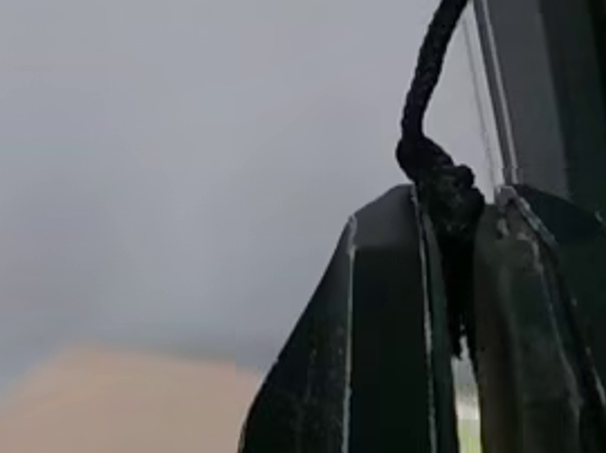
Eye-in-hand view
estimated depth of the spot at (535, 272) (mm): 76
the spot at (575, 326) depth (from camera) (mm): 70
3D dist the spot at (512, 245) to the spot at (544, 259) (mm): 4
distance camera to the spot at (512, 245) (mm): 81
the spot at (438, 259) z distance from camera (mm): 81
